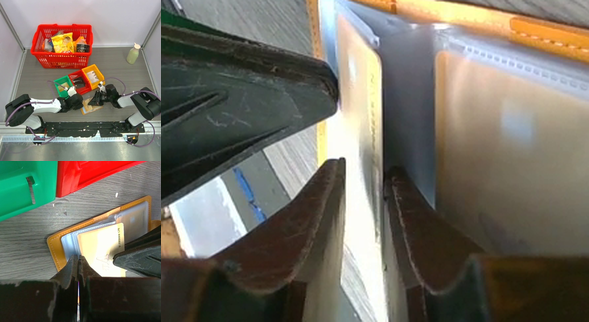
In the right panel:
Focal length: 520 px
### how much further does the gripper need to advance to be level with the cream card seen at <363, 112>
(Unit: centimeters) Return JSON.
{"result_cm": 1.3}

